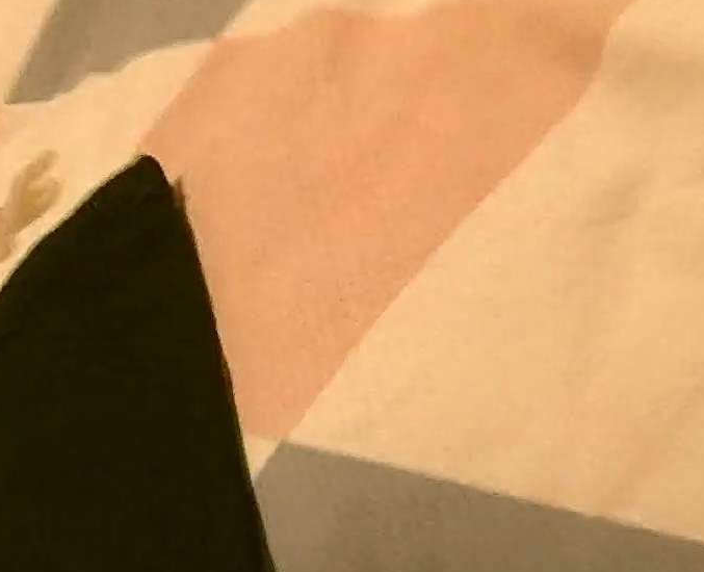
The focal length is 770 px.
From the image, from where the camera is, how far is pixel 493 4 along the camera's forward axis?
0.625ft

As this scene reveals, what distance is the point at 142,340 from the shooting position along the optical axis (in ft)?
0.70

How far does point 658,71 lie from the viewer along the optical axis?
16.4 cm

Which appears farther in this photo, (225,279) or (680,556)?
(225,279)

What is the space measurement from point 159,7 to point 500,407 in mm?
187

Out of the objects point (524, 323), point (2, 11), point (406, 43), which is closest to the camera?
point (524, 323)

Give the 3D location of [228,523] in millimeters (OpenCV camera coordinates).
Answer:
(-30, 58, 182)

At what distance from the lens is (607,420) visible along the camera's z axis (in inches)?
5.92

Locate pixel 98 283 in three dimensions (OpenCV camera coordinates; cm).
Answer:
(-7.6, -0.2, 22.8)

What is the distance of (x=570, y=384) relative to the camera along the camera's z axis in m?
0.16

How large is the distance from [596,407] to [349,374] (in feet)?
0.19

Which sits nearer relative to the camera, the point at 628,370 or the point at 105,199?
the point at 628,370

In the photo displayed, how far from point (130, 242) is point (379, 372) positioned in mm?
93

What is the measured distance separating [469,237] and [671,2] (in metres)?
0.08

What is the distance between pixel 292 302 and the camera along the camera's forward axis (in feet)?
0.64

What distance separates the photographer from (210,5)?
24.7 cm

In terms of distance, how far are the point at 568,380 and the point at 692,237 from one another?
4.0 centimetres

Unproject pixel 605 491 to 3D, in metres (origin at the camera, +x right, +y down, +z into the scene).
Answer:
(0.052, 0.038, 0.146)

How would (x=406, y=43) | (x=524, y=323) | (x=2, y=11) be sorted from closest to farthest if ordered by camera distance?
1. (x=524, y=323)
2. (x=406, y=43)
3. (x=2, y=11)

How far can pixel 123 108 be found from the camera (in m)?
0.26

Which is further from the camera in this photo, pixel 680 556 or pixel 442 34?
pixel 442 34

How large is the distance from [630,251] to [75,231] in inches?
6.70

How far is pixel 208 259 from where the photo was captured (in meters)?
0.22
